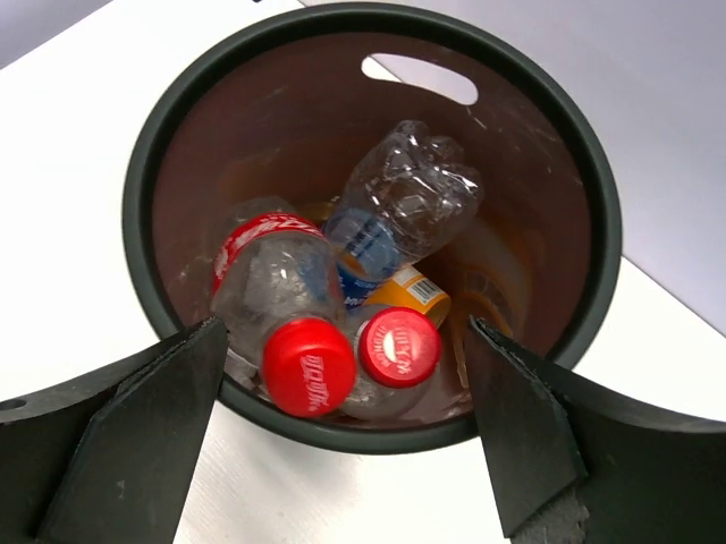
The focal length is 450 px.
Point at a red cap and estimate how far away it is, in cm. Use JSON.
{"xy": [309, 362], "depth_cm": 13.7}
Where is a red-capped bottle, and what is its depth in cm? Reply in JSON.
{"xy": [276, 288], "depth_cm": 16.0}
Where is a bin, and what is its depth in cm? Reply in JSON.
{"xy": [276, 112], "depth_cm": 21.5}
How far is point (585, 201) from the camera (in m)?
0.186
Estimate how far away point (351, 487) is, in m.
0.362
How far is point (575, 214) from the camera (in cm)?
19.0
